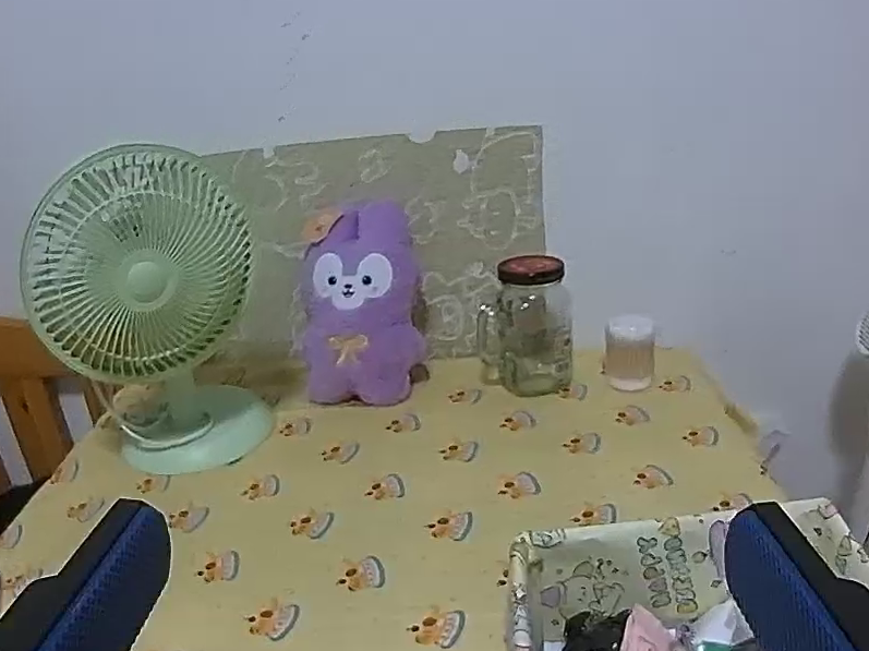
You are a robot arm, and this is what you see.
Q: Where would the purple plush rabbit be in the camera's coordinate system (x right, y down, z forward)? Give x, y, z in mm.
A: (-89, -43, 717)
